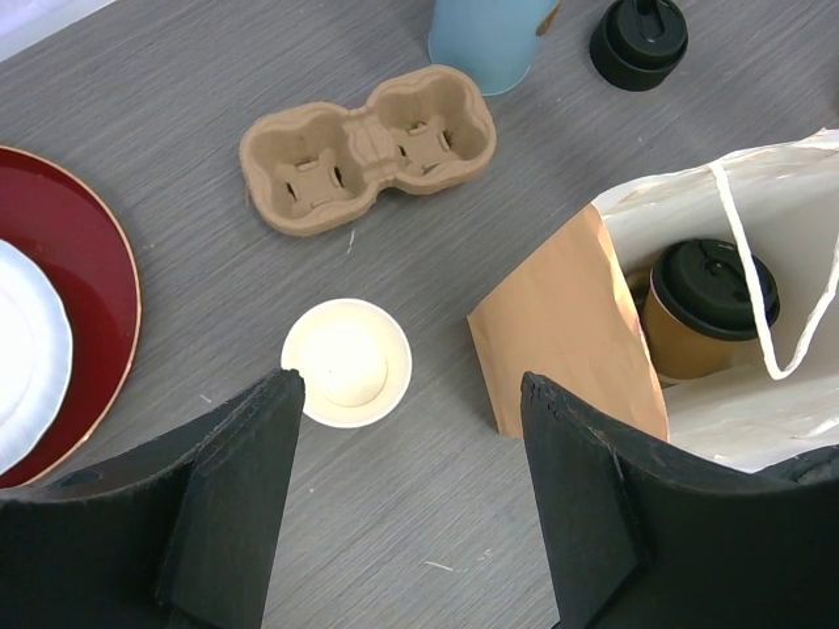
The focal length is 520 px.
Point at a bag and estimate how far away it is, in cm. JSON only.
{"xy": [563, 333], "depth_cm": 26.5}
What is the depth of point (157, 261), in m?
0.45
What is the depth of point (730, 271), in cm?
37.0
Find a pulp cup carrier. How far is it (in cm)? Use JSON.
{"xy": [366, 148], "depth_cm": 42.9}
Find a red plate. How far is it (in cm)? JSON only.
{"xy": [79, 250], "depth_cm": 43.9}
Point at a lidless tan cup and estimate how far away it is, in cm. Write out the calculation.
Location: (348, 364)
Opposite edges: (320, 304), (378, 420)
Span in the image = √((378 − 320)² + (420 − 304)²) = 130 px
Physical span ≈ 8.8 cm
Depth = focal length × physical span / span in the image = 520 × 8.8 / 130 = 35.2 cm
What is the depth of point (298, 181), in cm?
46.2
